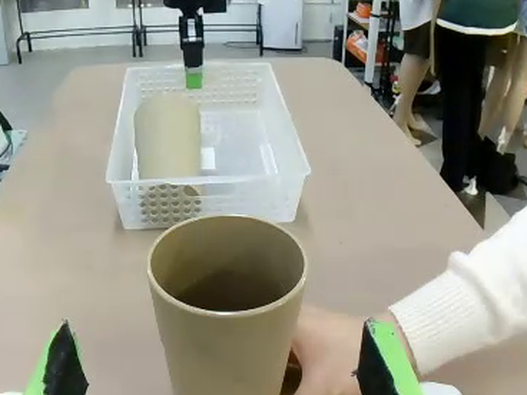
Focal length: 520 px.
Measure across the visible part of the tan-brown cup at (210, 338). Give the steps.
Real size ≈ 6.9 cm
Edges: (161, 338), (289, 338)
Size in pixels = 289 - 161 = 128 px
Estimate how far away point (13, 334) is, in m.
0.429
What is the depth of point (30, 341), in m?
0.422
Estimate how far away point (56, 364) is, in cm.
11.6
